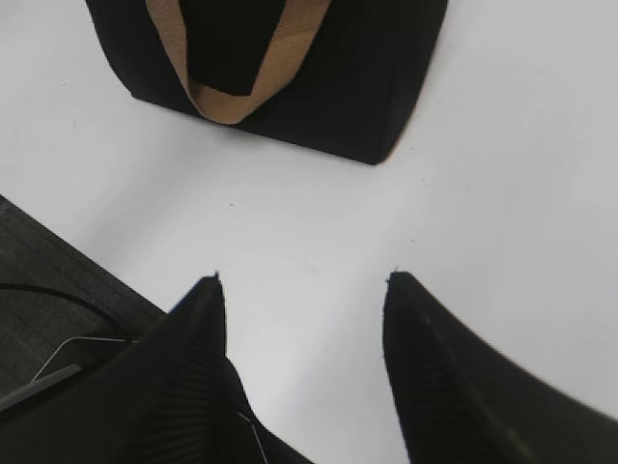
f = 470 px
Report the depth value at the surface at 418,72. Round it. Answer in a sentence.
The surface at 418,72 sits about 37 cm away.
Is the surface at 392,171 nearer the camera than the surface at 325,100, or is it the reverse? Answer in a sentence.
That's the surface at 325,100.
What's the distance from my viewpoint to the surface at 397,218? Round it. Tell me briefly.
Looks like 38 cm.
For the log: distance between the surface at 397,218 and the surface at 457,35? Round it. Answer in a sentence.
They're about 18 cm apart.
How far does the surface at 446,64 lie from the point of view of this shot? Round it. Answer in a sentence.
The camera is 42 cm from the surface at 446,64.
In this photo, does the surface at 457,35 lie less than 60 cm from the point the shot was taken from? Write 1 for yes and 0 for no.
1
